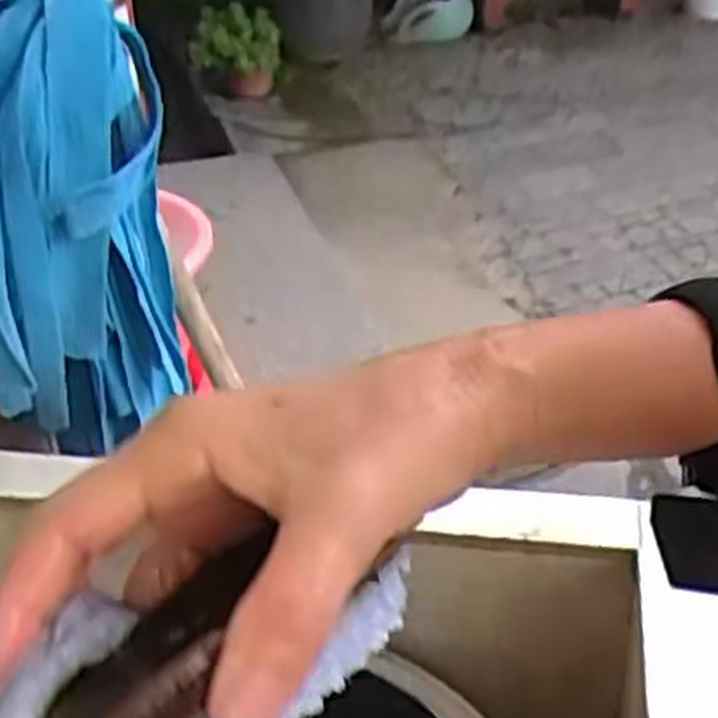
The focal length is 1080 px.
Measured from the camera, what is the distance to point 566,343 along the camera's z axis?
312 millimetres

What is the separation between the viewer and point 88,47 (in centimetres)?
68.3

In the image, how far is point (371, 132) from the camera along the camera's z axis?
9.535 feet

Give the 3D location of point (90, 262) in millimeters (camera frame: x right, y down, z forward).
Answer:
(-181, -65, 740)

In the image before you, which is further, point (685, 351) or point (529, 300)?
point (529, 300)

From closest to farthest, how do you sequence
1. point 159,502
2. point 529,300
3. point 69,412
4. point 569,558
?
point 159,502, point 569,558, point 69,412, point 529,300

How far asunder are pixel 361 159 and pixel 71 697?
2542mm

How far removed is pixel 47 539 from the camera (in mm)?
274

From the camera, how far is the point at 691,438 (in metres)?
0.334

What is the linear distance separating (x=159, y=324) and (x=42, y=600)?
0.545 m

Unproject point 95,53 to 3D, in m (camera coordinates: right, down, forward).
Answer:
(-0.164, -0.191, 0.686)

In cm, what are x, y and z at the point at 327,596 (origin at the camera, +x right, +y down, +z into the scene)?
(-0.7, 5.4, 24.5)

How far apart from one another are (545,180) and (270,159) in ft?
2.341

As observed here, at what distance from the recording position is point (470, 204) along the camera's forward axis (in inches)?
109.07

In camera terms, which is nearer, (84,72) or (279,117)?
(84,72)

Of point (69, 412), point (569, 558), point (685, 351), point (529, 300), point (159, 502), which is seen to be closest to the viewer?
point (159, 502)

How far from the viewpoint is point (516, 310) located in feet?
7.980

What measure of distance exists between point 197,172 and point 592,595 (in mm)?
1964

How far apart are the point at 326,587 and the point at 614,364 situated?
0.399ft

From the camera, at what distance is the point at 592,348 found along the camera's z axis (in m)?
0.316

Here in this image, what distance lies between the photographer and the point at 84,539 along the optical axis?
27.5 centimetres

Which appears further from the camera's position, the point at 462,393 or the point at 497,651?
the point at 497,651

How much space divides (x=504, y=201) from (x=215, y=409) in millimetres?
2561
